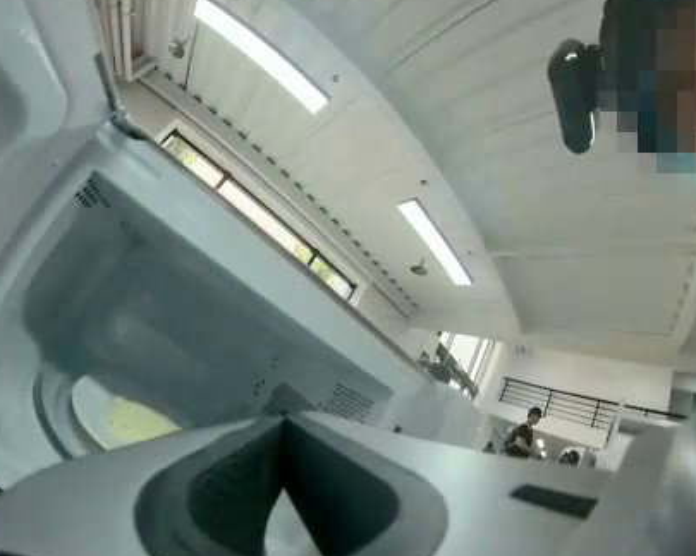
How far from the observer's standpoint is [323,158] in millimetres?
2510

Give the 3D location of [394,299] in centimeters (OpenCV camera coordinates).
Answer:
(72.5, 33.0, 410.7)

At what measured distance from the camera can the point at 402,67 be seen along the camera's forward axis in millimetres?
1456

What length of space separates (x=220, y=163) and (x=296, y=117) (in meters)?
1.21

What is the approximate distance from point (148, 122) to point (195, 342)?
3159 millimetres

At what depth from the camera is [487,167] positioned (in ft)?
6.06

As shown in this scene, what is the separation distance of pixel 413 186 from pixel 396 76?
98.9 centimetres

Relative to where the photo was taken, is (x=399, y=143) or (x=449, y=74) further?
(x=399, y=143)

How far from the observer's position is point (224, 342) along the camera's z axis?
13.71 inches

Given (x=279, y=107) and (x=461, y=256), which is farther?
(x=461, y=256)

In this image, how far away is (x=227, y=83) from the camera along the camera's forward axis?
78.52 inches

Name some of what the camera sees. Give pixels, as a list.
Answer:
- plate [116,416]

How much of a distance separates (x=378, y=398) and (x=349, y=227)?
3.25 m

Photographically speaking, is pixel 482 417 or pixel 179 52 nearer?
pixel 482 417

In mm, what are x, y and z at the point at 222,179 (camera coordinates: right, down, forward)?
(-1470, -1231, 2780)

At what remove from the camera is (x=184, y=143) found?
246.2cm

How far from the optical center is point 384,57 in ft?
4.72

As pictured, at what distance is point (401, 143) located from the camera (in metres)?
2.00
